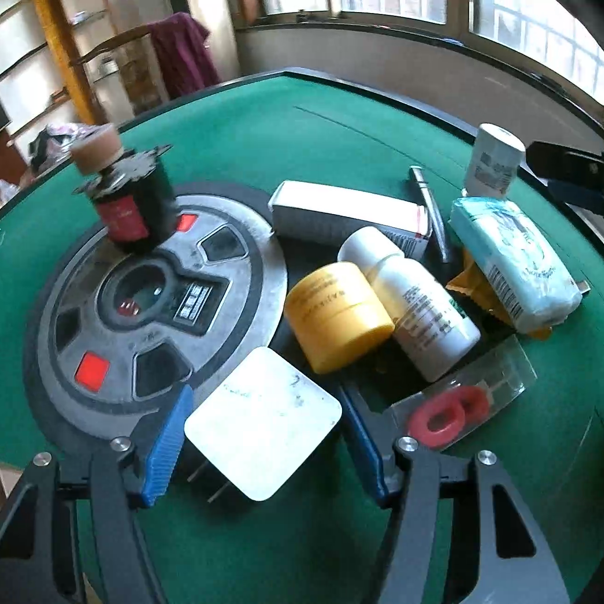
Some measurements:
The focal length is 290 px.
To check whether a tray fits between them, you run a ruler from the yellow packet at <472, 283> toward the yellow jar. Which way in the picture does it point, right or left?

left

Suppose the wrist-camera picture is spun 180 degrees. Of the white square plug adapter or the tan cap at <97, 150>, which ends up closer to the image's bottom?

the tan cap

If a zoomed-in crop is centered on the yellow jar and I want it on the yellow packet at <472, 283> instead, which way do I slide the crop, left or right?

right

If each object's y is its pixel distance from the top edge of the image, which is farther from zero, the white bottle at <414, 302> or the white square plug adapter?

the white square plug adapter

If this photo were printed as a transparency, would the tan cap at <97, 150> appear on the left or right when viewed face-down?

right

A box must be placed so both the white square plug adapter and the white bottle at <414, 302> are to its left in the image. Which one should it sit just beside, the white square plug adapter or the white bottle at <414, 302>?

the white bottle

